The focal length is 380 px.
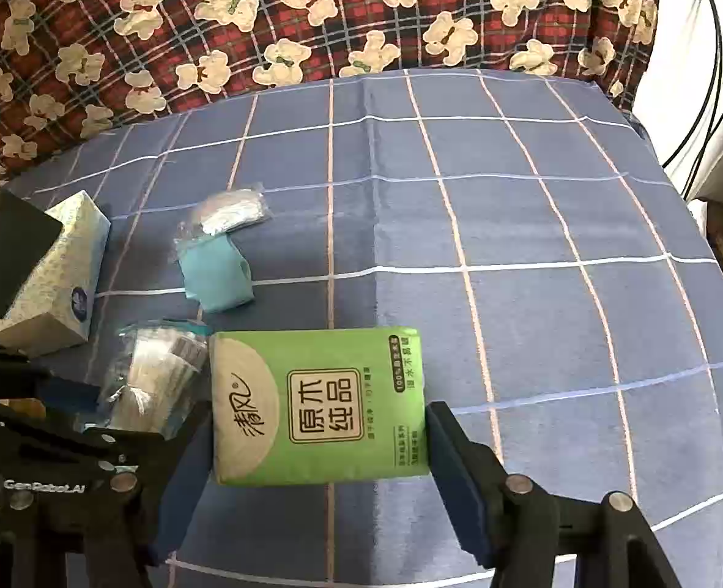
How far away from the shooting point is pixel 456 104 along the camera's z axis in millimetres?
355

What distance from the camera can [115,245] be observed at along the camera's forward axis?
286 mm

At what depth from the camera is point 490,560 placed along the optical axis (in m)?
0.062

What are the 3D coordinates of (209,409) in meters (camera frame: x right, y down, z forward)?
(-0.046, 0.035, 0.103)

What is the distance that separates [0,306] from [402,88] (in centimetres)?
41.5

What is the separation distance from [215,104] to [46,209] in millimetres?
259

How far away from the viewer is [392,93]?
37.3 centimetres

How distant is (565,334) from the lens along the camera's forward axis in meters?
0.213

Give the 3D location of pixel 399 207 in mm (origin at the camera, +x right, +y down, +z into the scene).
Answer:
(30, -65, 279)

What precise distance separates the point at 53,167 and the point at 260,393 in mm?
561

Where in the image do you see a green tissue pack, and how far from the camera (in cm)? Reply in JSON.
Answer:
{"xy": [321, 409], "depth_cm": 10.7}

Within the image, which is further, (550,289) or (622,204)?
(622,204)

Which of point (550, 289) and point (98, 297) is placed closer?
point (550, 289)

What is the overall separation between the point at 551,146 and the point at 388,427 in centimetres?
32.7

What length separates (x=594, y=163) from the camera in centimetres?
29.8

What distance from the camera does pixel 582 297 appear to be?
0.226 m

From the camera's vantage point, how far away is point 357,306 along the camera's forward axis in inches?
9.27
